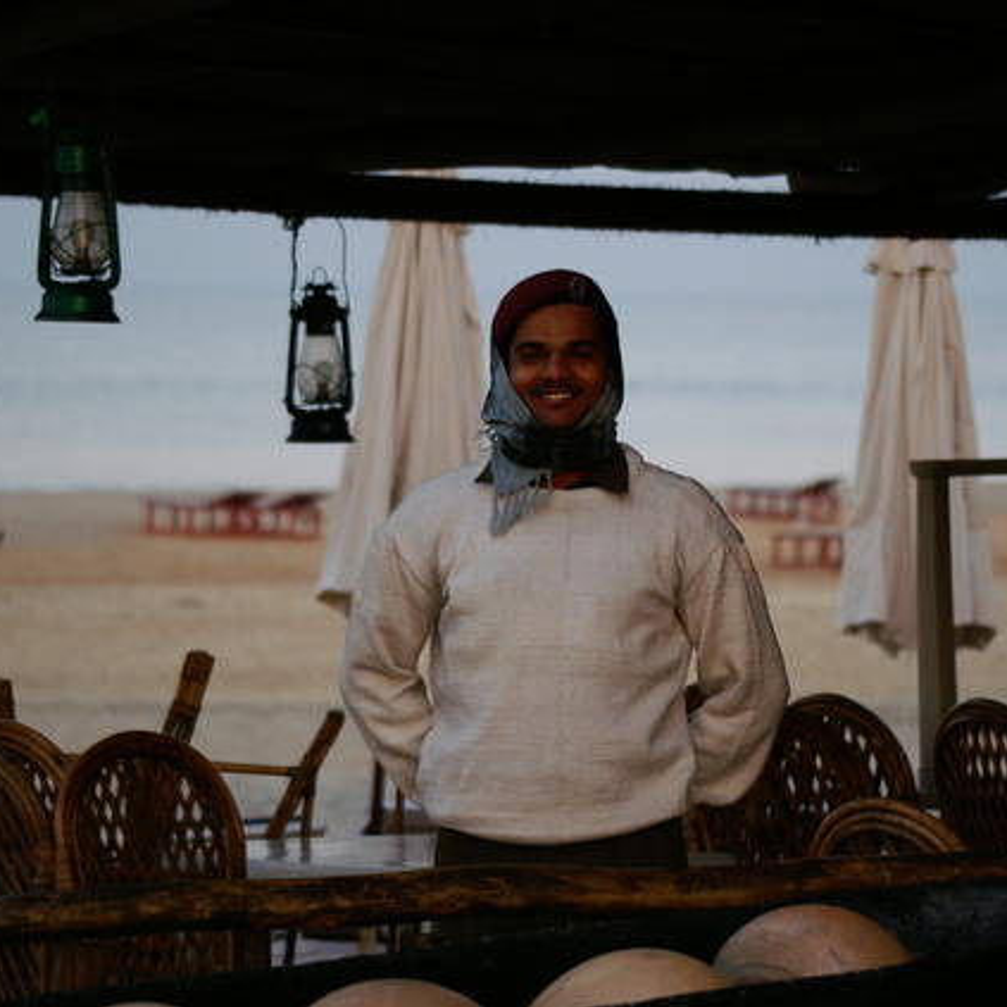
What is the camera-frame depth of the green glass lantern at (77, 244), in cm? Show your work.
Opposite edges: (81, 141), (77, 323)
Physical size parallel to the image plane ≈ 26.2 cm
Size in pixels = √((81 − 77)² + (323 − 141)²) = 182 px
Focal length ≈ 6340 px
Distance = focal length × physical size ÷ size in pixels = 6340 × 26.2 ÷ 182 = 912.7 cm
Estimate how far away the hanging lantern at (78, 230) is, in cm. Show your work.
Opposite edges: (81, 139), (78, 323)
Physical size parallel to the image plane ≈ 26.5 cm
Size in pixels = √((81 − 78)² + (323 − 139)²) = 184 px
Distance = focal length × physical size ÷ size in pixels = 6340 × 26.5 ÷ 184 = 913.1 cm
